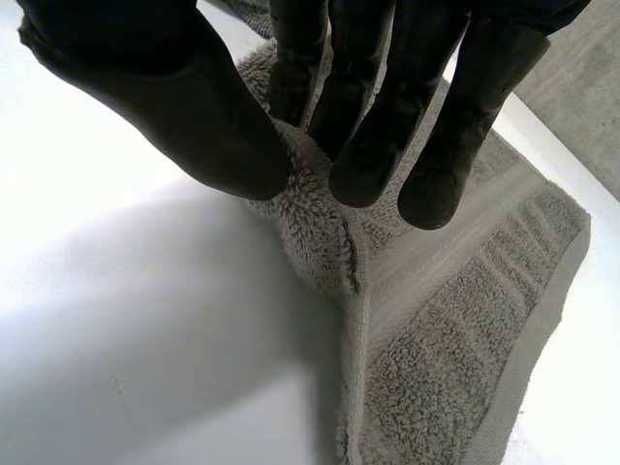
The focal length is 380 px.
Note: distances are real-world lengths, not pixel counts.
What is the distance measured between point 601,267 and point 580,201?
0.106 meters

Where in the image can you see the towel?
(436, 357)

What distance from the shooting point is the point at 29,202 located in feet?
0.607

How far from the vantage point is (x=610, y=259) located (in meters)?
0.457

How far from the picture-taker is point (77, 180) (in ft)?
0.655

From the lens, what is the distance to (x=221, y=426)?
171mm

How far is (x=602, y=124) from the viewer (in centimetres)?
57.2

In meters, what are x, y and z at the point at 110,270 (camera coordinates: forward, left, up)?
(0.185, 0.095, -0.020)

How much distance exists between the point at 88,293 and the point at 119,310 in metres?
0.016

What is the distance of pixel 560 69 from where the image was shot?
23.65 inches

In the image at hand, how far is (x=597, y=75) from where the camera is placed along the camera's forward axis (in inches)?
22.38

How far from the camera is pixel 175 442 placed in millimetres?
161

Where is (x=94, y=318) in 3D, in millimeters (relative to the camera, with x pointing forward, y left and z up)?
(172, 96, -40)
